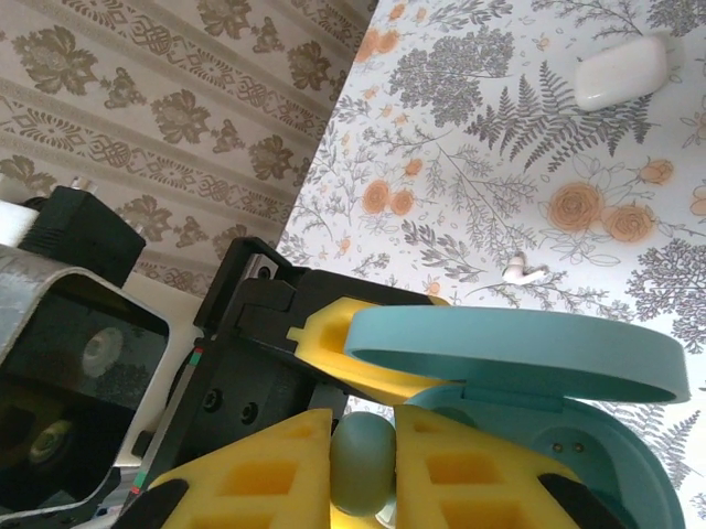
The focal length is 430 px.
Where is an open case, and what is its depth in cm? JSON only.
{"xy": [585, 441], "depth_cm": 8.7}
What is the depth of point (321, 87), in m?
0.64
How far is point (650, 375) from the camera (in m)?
0.07
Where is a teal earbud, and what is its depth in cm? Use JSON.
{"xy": [362, 461], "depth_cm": 7.7}
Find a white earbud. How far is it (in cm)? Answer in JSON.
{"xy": [520, 269], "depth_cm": 35.1}
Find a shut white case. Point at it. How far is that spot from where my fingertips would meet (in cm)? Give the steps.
Where the fingertips would meet: pixel (361, 428), depth ≈ 9.3 cm
Shut white case: pixel (621, 72), depth ≈ 31.1 cm
Forward = object depth − fingertip depth = 31.1 − 9.3 = 21.8 cm
Right of the fingertips ≈ 19.3 cm
Down from the fingertips ≈ -17.6 cm
Straight-line distance = √(forward² + right² + down²) = √(21.8² + 19.3² + (-17.6)²) = 34.0 cm
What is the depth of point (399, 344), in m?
0.07
